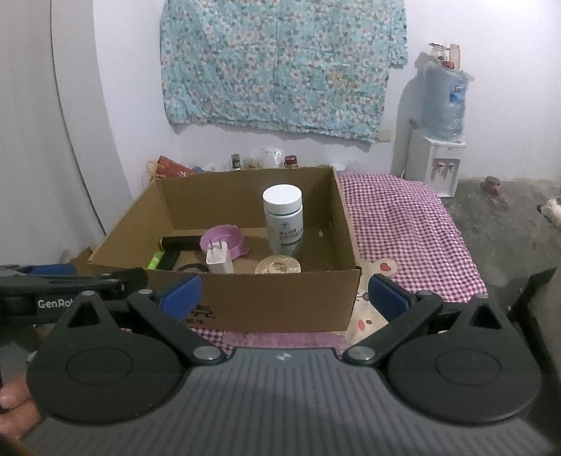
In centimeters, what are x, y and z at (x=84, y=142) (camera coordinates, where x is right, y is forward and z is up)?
(-86.2, 83.6, 32.5)

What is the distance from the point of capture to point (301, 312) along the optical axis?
26.4 cm

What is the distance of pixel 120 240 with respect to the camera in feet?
0.96

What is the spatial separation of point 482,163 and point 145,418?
210.1cm

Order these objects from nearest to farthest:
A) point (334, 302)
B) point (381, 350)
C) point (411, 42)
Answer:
point (381, 350)
point (334, 302)
point (411, 42)

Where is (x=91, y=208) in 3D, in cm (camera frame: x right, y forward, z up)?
(-94.8, 101.4, 5.2)

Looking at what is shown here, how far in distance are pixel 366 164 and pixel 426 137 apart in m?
0.43

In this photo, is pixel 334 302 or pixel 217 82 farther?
pixel 217 82

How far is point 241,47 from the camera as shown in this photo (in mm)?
1157

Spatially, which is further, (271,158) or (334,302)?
(271,158)

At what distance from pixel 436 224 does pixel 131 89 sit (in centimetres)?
125.1

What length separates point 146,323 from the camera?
0.07m

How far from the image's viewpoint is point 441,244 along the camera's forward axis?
0.41 metres

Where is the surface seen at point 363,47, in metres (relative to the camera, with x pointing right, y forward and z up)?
(0.415, 1.159, 0.928)

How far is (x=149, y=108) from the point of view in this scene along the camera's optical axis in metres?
1.11

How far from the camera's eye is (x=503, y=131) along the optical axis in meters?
1.34

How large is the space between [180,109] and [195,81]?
0.613 ft

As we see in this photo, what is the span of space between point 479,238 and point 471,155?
2.129ft

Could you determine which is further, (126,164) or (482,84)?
(482,84)

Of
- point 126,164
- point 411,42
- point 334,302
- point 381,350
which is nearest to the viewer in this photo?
point 381,350

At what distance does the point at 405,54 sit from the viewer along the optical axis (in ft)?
3.81

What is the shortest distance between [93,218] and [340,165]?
4.700ft

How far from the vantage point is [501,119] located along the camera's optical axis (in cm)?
129.3
